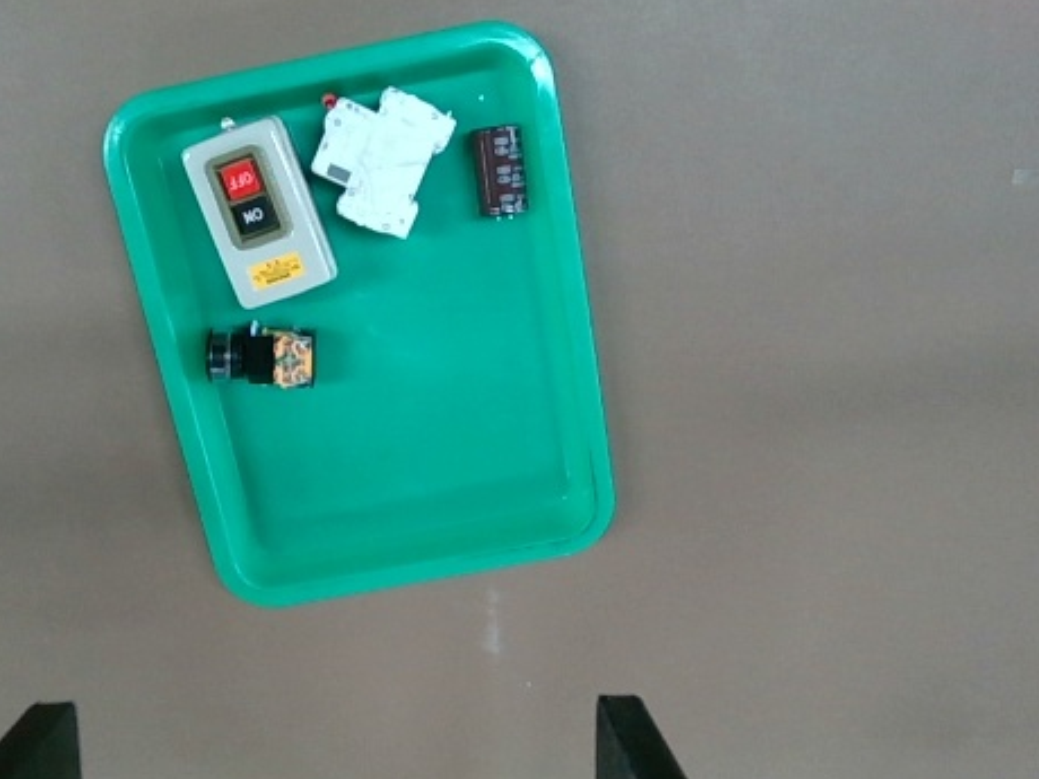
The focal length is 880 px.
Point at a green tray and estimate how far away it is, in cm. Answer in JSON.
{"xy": [443, 452], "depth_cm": 57.6}
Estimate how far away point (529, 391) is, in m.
0.566
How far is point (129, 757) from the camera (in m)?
0.636
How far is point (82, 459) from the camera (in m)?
0.577
